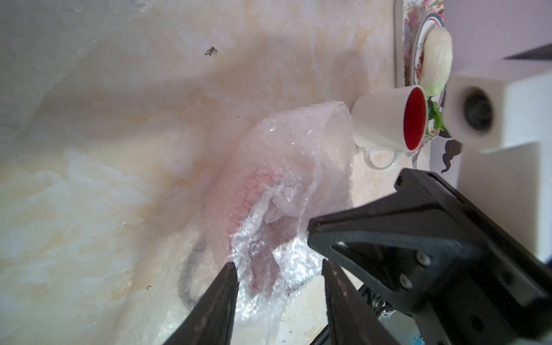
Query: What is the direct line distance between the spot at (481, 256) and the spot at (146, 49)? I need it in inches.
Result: 9.7 inches
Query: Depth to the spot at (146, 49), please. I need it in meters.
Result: 0.150 meters
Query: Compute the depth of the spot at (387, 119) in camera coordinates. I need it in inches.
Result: 10.1 inches
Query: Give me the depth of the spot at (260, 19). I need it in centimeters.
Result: 20.3 centimeters
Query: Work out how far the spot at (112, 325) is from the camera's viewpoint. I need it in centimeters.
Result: 15.6 centimeters
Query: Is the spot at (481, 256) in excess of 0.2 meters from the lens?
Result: Nope
